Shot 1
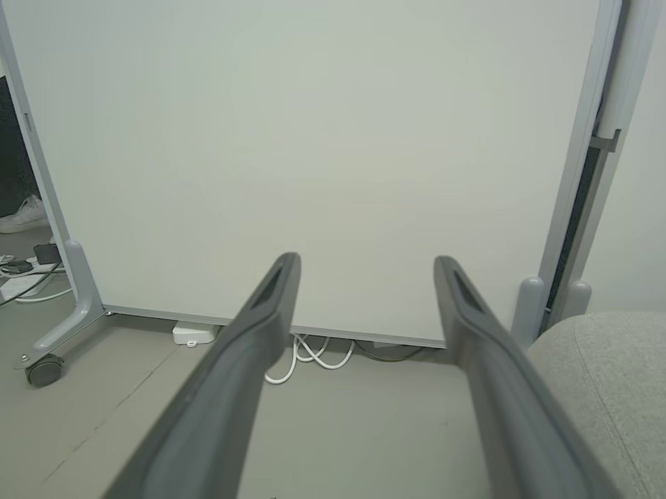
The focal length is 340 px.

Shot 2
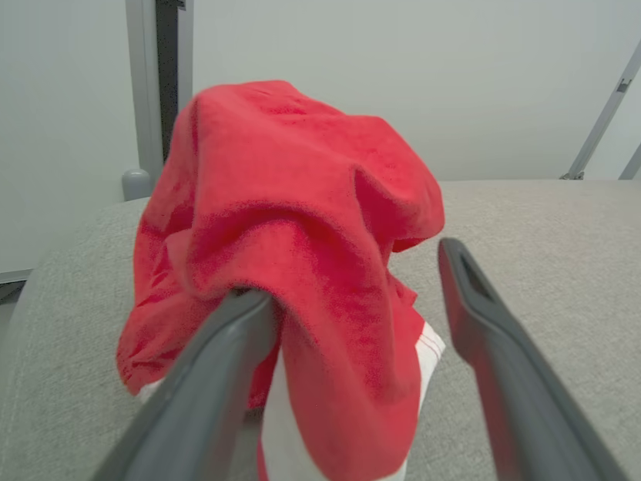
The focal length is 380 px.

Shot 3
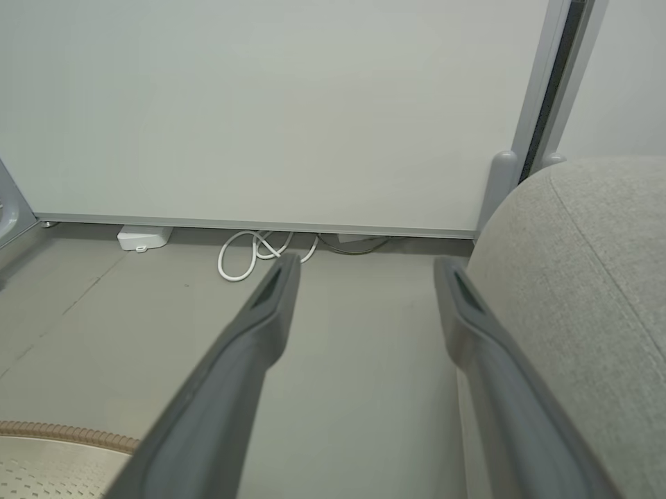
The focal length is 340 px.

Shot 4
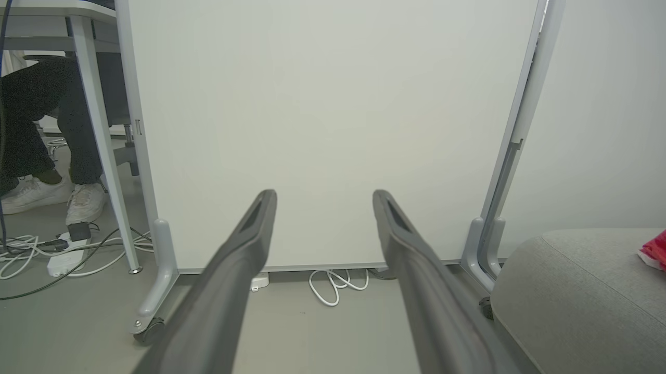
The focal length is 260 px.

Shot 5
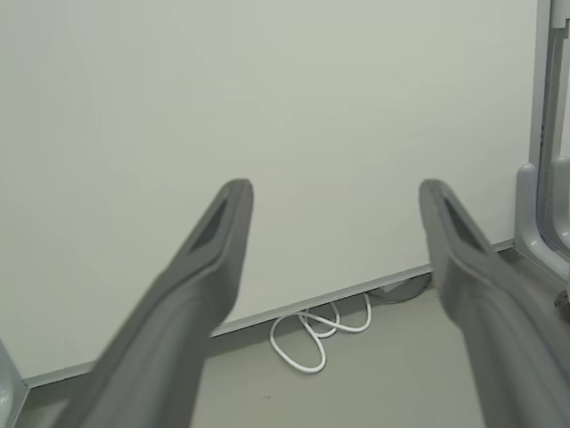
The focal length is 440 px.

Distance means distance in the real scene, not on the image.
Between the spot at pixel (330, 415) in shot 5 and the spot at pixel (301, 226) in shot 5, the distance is 293 mm.
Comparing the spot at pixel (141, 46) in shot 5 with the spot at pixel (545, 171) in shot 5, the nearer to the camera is the spot at pixel (141, 46) in shot 5.
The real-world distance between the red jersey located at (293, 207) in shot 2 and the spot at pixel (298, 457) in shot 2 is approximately 75 mm.
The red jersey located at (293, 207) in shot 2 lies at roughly 97 mm from the camera.
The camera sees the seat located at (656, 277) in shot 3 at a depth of 150 mm.
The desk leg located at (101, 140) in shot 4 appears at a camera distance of 708 mm.
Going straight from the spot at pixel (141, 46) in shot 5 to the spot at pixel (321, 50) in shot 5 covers 247 mm.
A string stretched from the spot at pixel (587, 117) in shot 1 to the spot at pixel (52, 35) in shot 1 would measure 887 mm.
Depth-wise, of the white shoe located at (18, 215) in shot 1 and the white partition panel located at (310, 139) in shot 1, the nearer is the white partition panel.
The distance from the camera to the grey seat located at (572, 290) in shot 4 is 440 mm.
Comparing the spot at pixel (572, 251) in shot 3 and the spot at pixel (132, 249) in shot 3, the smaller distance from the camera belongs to the spot at pixel (572, 251) in shot 3.
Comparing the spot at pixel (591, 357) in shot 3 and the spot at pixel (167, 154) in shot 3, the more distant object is the spot at pixel (167, 154) in shot 3.
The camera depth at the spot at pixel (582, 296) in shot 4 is 422 mm.
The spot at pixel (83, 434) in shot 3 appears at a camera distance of 304 mm.
